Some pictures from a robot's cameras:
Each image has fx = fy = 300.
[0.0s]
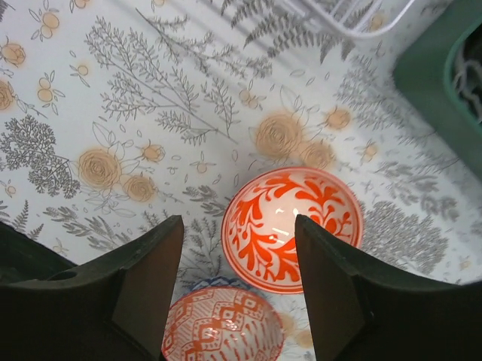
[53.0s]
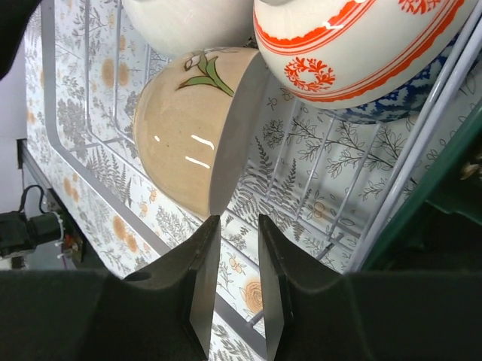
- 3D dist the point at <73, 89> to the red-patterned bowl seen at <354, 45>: 20.5 inches
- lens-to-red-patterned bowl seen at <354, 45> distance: 4.8 inches
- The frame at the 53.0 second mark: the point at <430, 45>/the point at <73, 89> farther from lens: The point at <73, 89>
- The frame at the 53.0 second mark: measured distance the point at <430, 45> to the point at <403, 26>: 0.6 inches
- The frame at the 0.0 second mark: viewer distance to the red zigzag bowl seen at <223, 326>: 10.0 inches
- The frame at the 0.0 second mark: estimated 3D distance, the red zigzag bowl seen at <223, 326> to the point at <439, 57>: 10.1 inches
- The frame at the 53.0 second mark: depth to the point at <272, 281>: 3.3 inches
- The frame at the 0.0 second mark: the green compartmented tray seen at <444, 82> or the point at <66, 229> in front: The green compartmented tray seen at <444, 82>
